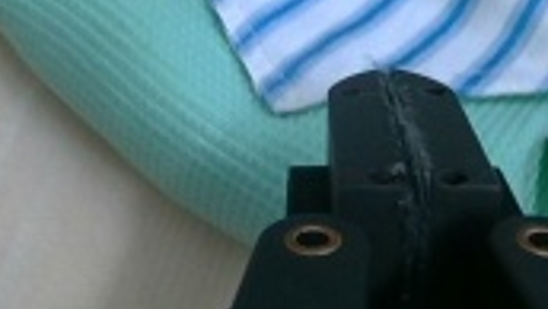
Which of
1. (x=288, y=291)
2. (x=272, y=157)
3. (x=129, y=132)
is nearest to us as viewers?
(x=288, y=291)

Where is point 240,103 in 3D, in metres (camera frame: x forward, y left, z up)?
(0.128, 0.006, 0.010)

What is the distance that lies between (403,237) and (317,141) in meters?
0.049

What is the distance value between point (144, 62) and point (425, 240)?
0.271 ft

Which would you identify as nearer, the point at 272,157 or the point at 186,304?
the point at 272,157

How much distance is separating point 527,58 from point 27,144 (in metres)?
0.112

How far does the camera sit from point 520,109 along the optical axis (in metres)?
0.137

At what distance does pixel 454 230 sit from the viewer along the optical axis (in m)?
0.078

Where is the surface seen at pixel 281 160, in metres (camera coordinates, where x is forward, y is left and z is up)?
(0.122, -0.002, -0.001)

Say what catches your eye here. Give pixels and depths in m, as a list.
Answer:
- green cloth (46, 4): 0.148 m

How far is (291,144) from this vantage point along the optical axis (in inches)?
4.90

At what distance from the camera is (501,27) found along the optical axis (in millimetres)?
146

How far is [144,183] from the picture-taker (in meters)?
0.162

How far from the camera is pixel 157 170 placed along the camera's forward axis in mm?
147

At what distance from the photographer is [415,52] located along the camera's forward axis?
14.1 centimetres

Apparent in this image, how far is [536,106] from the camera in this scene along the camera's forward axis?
0.454 ft

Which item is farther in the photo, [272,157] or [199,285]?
[199,285]
